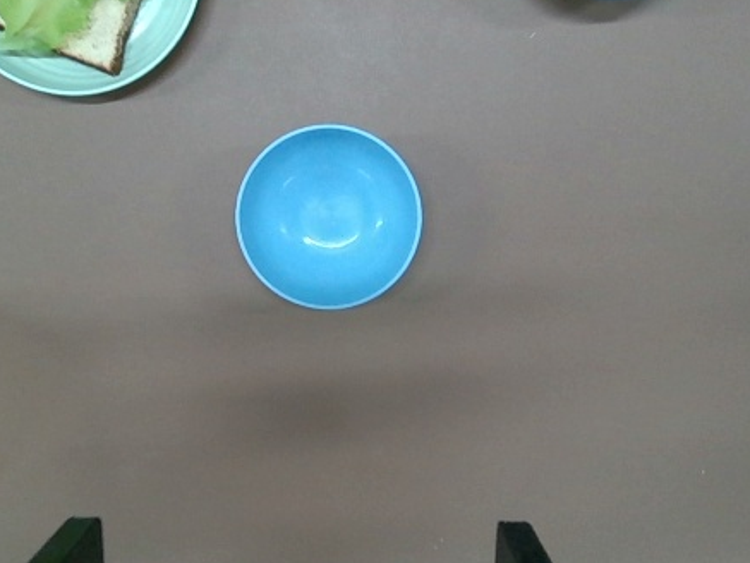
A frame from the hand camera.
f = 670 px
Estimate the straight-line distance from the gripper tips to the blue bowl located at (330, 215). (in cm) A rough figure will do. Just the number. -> 37
